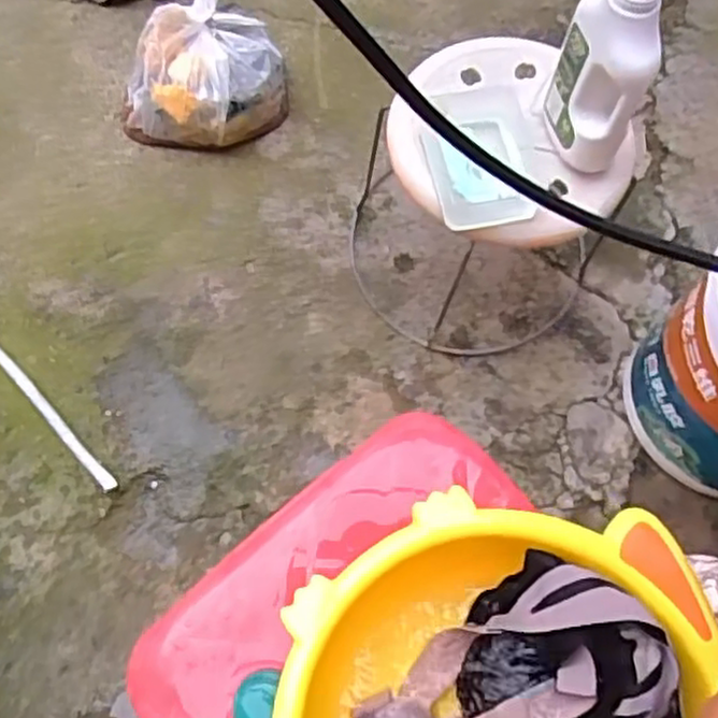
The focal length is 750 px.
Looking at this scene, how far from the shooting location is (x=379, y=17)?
1315mm

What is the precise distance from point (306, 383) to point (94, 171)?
486 millimetres

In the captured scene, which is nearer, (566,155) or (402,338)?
(566,155)

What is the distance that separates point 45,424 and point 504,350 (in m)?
0.649

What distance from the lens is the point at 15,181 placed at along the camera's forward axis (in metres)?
1.143

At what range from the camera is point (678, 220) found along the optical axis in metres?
1.188

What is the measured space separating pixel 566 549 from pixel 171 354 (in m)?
0.733

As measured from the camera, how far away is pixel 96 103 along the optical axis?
1.200m

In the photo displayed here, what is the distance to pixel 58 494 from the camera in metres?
0.991

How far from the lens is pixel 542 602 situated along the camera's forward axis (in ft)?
1.533

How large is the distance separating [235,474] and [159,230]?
0.397m

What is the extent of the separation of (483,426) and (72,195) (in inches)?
28.05

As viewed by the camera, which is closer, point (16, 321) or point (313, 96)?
point (16, 321)

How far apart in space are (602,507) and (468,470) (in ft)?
1.741

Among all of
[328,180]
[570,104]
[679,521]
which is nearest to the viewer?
[570,104]

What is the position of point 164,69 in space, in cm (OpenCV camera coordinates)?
(-29.1, -43.5, 108.9)

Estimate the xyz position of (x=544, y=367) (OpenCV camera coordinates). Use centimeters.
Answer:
(26.0, 1.0, 108.6)

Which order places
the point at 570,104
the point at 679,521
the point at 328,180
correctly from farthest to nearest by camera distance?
the point at 328,180, the point at 679,521, the point at 570,104

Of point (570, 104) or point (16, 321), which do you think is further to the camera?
point (16, 321)

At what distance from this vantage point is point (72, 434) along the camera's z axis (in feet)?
3.299

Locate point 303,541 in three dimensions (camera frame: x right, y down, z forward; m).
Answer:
(-0.039, 0.127, 0.536)

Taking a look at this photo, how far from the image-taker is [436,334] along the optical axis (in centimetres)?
108.5

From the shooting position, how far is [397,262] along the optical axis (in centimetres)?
114.2
